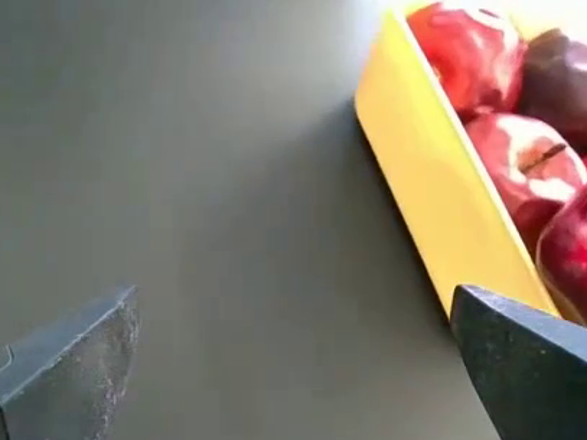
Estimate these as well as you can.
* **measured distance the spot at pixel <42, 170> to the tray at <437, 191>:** 19.9 cm.
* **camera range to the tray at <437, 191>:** 22.9 cm.
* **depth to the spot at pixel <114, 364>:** 8.8 cm.
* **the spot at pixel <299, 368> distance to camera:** 23.1 cm.
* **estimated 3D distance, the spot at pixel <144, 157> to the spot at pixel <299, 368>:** 14.0 cm.
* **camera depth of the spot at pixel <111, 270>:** 22.4 cm.
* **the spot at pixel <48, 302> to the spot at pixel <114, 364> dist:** 14.5 cm.
